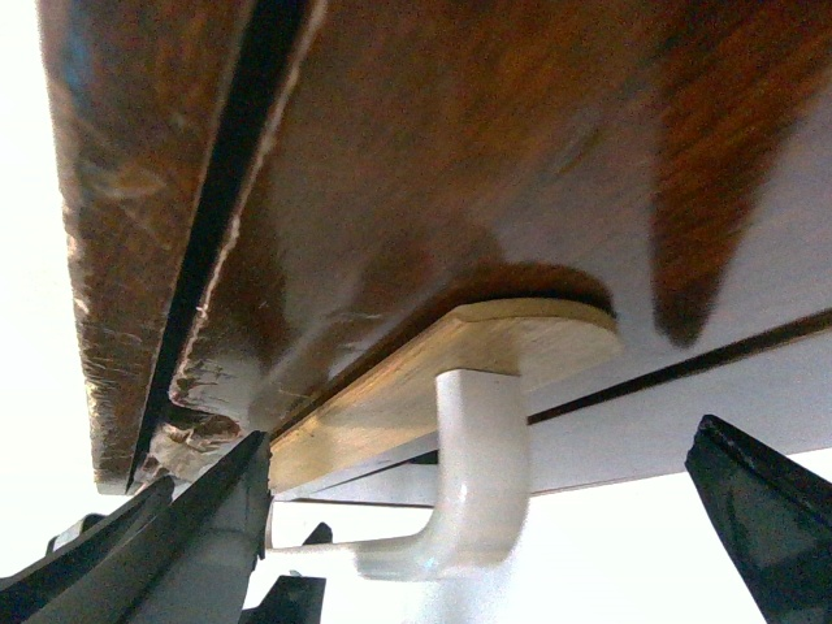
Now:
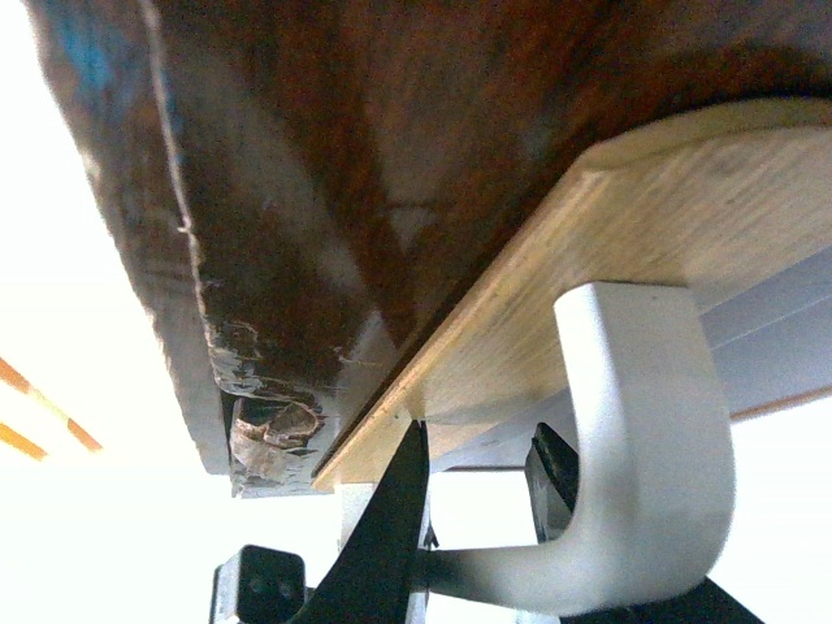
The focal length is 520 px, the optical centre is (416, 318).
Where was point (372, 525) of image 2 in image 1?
on the gripper
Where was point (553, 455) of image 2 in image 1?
on the gripper
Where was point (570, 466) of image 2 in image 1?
on the gripper
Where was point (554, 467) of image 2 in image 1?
on the gripper
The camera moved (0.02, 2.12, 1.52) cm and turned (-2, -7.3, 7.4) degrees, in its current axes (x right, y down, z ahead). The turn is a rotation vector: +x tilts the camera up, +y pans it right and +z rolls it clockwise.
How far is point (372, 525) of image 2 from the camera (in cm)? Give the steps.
Match in image 1: it moves with the camera, so can't triangulate
Depth ≈ 7.1 cm
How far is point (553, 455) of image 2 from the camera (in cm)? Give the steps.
Match in image 1: it moves with the camera, so can't triangulate
Depth ≈ 8.5 cm
